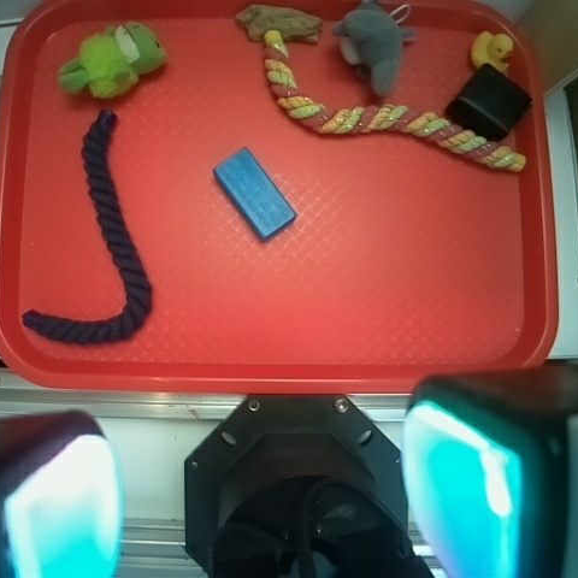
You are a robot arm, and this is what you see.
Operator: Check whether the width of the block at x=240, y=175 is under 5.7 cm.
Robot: yes
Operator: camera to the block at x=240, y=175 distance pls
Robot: Along the camera's viewing axis, the block at x=240, y=175 is 0.282 m out.
